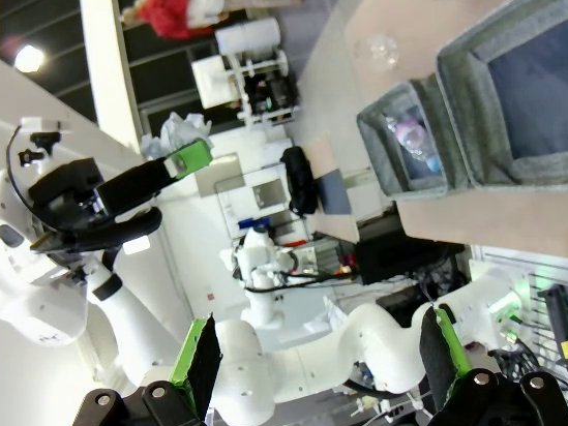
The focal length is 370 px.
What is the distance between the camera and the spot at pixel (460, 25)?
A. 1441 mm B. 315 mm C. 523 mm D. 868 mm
C
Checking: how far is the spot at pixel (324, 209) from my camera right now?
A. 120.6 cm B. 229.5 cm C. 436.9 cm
B
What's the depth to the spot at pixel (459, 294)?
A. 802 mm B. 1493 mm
A
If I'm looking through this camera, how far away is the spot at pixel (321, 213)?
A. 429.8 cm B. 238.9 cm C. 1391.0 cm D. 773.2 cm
B
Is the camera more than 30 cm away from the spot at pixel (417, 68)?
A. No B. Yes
B
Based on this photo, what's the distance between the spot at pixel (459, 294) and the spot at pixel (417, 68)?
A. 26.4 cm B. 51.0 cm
B
